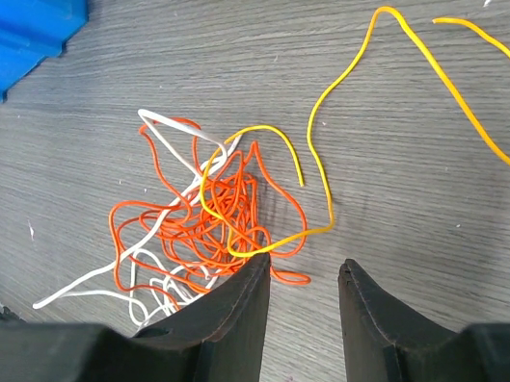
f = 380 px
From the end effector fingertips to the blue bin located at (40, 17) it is 0.32 m.
